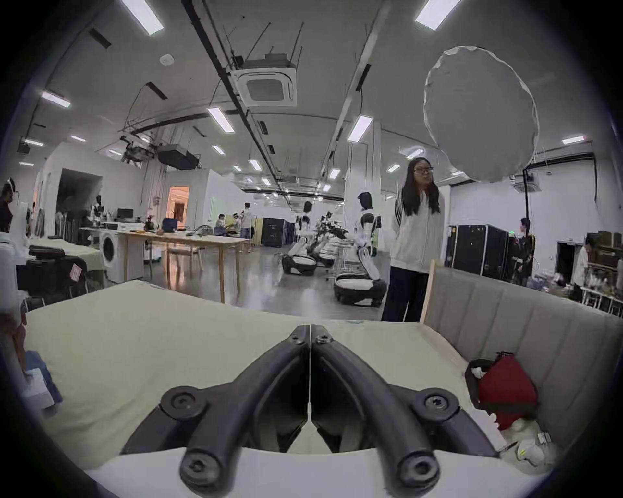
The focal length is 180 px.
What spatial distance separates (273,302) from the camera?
2245 mm

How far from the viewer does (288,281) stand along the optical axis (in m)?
3.314

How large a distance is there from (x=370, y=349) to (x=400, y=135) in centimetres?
731.7

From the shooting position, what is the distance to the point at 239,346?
23.38 inches

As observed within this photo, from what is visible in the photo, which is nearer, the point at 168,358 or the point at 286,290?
the point at 168,358

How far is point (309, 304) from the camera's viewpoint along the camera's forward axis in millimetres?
2321

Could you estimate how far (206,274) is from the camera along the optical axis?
306.5 cm

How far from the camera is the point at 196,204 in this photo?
5917 mm

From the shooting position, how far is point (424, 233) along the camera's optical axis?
1146 millimetres

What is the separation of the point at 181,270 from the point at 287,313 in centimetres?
244.7

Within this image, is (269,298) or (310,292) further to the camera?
(310,292)

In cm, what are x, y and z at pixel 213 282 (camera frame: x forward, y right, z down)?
(267.9, -157.9, 54.6)

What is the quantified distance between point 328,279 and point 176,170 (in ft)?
23.947

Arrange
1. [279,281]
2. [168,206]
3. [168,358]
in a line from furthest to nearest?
[168,206], [279,281], [168,358]

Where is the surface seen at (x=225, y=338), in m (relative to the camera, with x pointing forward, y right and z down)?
(0.625, -0.343, 0.356)

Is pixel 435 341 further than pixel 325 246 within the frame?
No

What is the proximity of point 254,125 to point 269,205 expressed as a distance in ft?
11.350

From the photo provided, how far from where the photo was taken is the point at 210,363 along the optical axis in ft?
1.506

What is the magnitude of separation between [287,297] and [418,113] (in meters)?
6.123

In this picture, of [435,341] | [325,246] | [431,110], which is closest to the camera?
[435,341]

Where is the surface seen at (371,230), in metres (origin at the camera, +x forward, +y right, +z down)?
(2.247, 0.752, -0.239)

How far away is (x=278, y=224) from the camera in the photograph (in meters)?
7.638

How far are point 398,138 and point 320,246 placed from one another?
513.9 centimetres
